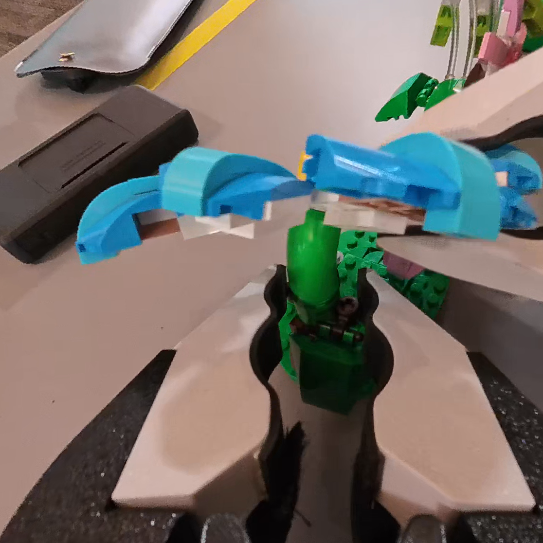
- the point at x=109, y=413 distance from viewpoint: 3.1 in.
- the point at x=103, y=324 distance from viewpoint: 8.1 in.
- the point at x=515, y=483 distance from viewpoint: 2.3 in.
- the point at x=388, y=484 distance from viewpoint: 2.5 in.
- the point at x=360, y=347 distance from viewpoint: 4.8 in.
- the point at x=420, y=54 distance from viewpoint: 11.1 in.
